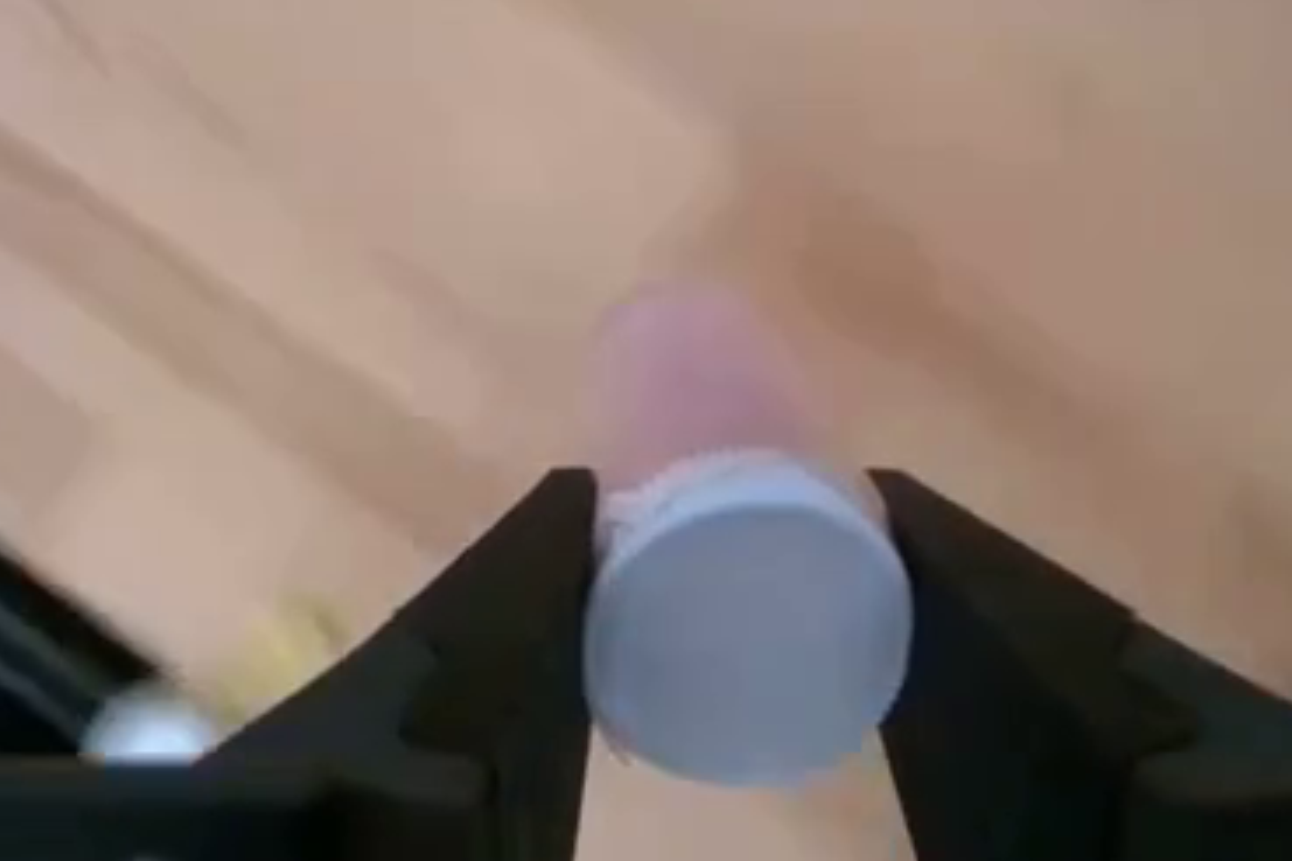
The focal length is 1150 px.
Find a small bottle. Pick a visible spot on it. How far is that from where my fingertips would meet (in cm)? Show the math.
Where the fingertips would meet: at (747, 512), depth ≈ 10.9 cm
Small bottle: at (751, 596), depth ≈ 8.6 cm
Ahead = object depth − fingertip depth = 8.6 − 10.9 = -2.3 cm
Right of the fingertips ≈ -0.2 cm
Down from the fingertips ≈ 0.2 cm
Straight-line distance = √(ahead² + right² + down²) = √((-2.3)² + (-0.2)² + 0.2²) = 2.3 cm
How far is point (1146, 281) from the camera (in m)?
0.233
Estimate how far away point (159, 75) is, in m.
0.257
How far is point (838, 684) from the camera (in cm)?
8.8
